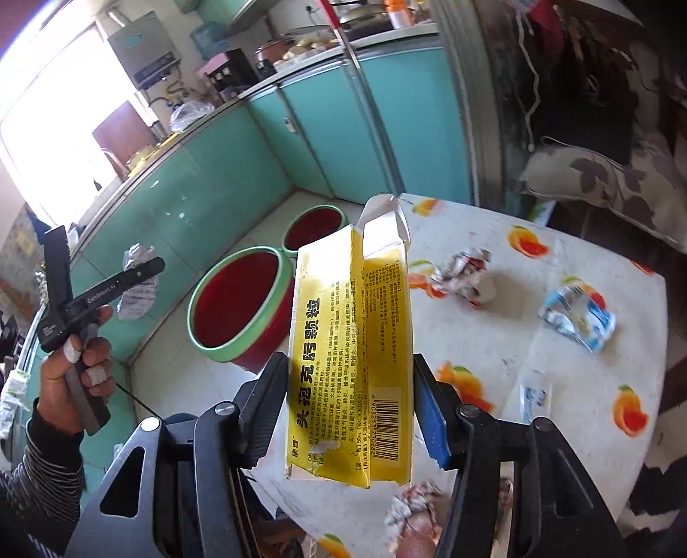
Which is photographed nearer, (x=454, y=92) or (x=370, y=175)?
(x=454, y=92)

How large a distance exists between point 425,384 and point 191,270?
1676mm

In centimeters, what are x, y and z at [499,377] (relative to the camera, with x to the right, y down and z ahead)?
(18.0, 10.2, 25.8)

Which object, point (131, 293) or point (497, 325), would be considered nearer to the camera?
point (131, 293)

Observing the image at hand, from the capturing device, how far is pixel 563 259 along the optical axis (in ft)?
0.973

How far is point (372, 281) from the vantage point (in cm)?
12.0

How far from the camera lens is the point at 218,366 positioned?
3.428ft

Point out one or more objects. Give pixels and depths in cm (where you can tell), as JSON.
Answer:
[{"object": "blue-and-silver wrapper", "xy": [576, 313]}, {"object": "crumpled foil wrapper", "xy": [464, 275], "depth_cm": 29.7}, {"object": "flattened yellow carton", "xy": [348, 339], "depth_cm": 10.1}, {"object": "patterned cushion", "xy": [610, 185]}, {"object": "table", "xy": [580, 386]}, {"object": "small clear sachet", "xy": [533, 395]}]

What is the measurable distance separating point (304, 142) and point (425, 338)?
3.862 ft

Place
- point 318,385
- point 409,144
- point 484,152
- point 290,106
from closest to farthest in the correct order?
point 318,385, point 484,152, point 409,144, point 290,106

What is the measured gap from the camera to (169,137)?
1043 millimetres

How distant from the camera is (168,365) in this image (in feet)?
3.902

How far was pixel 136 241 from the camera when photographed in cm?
112.0

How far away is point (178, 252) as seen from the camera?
4.394 ft

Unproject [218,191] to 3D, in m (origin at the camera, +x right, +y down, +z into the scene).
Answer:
(-0.736, -0.577, 1.352)

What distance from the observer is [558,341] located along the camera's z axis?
0.805 ft

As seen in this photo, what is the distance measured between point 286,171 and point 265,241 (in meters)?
0.504

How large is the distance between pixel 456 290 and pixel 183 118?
1.677m
